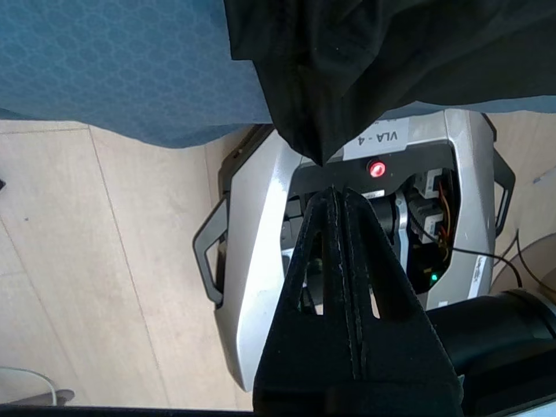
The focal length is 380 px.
<question>Find the distance between the surface at (x=294, y=161) and the camera.</question>
<answer>Approximately 0.531 m</answer>
<question>Camera distance of the surface at (x=146, y=249)?</question>
<answer>Approximately 0.855 m</answer>
<question>What is the Euclidean distance between the surface at (x=25, y=24) and the surface at (x=146, y=249)?</question>
<answer>Approximately 0.756 m</answer>
<question>Is the surface at (x=110, y=211) further back in the scene than the surface at (x=479, y=57)? (yes/no)</question>
<answer>Yes</answer>
<question>Report the depth difference of the surface at (x=85, y=229) with respect to the surface at (x=25, y=24).</question>
<answer>Approximately 0.661 m</answer>
<question>Is the surface at (x=101, y=377) less than 0.81 m out from the lens? (yes/no)</question>
<answer>No</answer>
